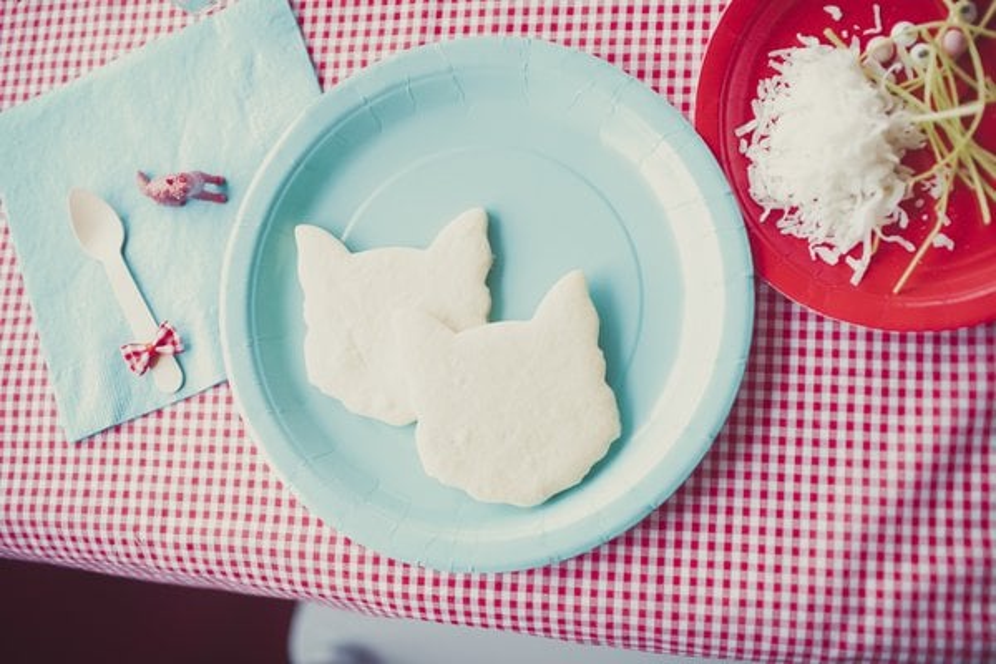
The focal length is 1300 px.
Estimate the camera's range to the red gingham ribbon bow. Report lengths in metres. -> 0.59 m
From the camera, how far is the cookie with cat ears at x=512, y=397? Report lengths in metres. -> 0.55 m
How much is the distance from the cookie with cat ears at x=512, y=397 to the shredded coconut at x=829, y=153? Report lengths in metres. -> 0.16 m
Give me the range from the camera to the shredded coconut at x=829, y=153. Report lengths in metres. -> 0.52 m
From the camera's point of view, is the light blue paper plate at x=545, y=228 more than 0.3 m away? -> Yes
